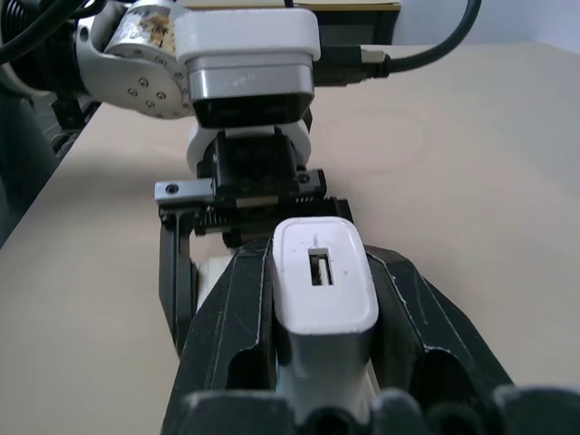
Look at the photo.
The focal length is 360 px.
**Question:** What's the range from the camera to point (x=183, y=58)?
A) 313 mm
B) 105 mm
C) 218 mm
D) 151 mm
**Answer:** B

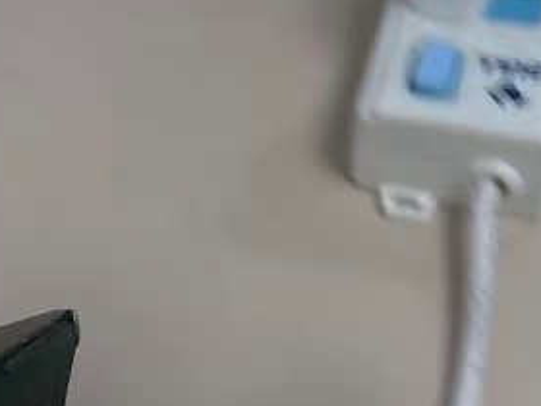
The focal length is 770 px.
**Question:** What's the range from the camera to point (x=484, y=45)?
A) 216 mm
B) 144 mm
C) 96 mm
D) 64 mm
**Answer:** A

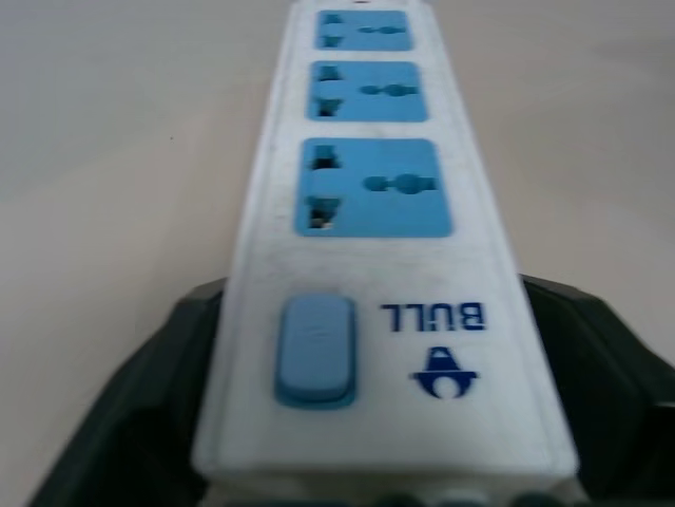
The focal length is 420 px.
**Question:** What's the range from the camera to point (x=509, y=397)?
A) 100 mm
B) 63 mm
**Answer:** B

